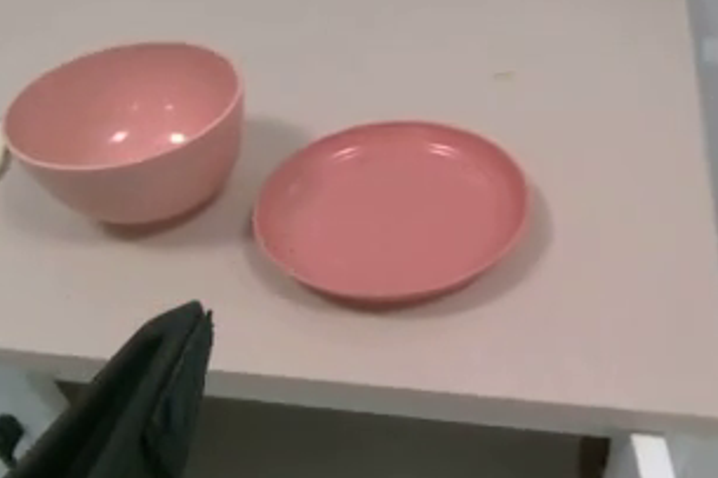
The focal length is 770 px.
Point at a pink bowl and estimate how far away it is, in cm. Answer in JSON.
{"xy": [123, 125], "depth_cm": 52.4}
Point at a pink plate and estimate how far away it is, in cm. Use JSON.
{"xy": [389, 215], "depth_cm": 49.1}
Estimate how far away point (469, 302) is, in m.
0.432
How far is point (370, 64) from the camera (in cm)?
61.2
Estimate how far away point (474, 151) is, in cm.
50.1
